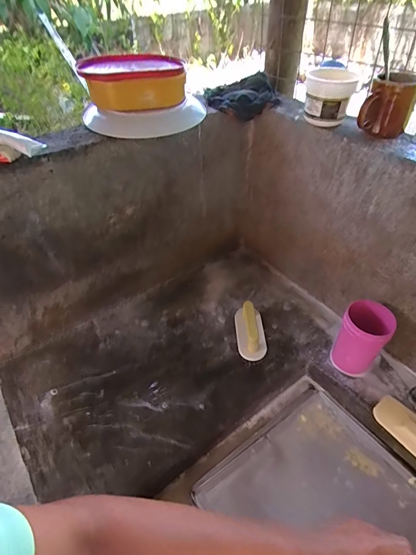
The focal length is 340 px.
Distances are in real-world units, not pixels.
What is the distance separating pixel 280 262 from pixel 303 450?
44.4 cm

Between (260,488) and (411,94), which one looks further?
(260,488)

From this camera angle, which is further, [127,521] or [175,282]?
[175,282]

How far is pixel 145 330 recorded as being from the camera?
0.785 meters

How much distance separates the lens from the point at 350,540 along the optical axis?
1.155 feet

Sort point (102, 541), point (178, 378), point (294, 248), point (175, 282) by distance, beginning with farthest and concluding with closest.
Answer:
point (175, 282)
point (294, 248)
point (178, 378)
point (102, 541)

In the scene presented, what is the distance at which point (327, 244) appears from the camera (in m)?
0.733

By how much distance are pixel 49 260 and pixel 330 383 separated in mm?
610

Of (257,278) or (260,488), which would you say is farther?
(257,278)

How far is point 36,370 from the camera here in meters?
0.711

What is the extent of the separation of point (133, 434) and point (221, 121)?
0.631 metres

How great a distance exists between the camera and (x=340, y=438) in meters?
0.650

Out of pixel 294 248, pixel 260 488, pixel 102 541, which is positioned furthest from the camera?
pixel 294 248

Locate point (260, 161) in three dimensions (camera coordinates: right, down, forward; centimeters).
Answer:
(12.2, -26.7, 79.0)

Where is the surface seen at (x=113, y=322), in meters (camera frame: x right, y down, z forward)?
(-0.221, 0.105, 0.797)

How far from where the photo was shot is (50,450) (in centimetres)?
60.5

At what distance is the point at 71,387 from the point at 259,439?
382mm

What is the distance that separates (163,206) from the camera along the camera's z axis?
0.743m

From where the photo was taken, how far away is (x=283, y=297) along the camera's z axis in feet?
2.794

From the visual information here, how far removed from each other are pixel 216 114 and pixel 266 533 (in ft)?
2.226

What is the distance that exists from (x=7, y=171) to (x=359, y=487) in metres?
0.776

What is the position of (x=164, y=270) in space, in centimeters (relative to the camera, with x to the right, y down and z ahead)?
(-10.8, -1.8, 85.8)

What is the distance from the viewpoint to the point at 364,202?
2.029 feet
